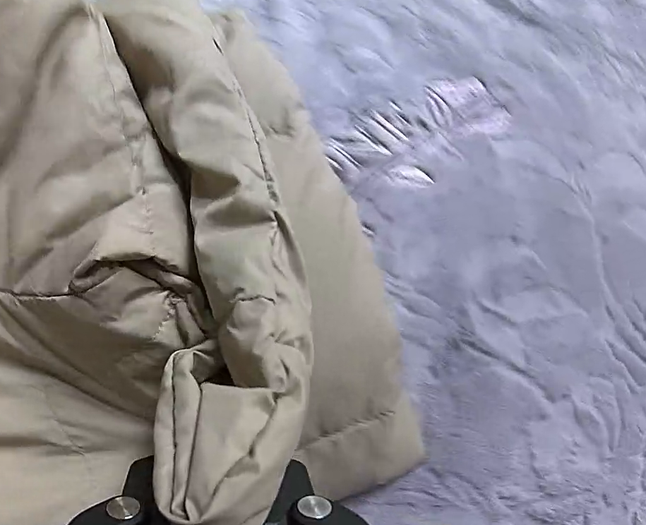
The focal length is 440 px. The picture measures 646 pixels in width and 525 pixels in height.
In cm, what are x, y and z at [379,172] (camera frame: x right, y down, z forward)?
(3.2, -4.8, 23.0)

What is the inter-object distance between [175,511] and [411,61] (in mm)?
274

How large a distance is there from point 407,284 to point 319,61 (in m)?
0.161

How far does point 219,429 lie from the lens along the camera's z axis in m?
0.081

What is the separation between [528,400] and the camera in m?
0.176

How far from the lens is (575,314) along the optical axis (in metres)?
0.187

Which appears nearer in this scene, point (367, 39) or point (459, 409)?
point (459, 409)

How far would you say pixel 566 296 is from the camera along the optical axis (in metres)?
0.191

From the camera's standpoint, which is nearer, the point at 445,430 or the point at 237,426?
the point at 237,426

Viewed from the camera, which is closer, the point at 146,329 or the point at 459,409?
the point at 146,329

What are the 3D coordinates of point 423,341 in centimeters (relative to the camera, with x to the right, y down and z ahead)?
(4.7, 3.5, 19.3)

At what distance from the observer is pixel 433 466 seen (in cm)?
17.1

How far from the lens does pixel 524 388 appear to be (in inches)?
7.03

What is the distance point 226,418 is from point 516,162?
209 mm

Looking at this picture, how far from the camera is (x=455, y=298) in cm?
19.9

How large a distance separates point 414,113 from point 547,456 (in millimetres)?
192

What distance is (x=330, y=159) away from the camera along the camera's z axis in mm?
238

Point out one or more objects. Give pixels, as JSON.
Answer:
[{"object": "lavender bed cover", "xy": [579, 186]}, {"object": "beige puffer jacket", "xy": [58, 228]}]
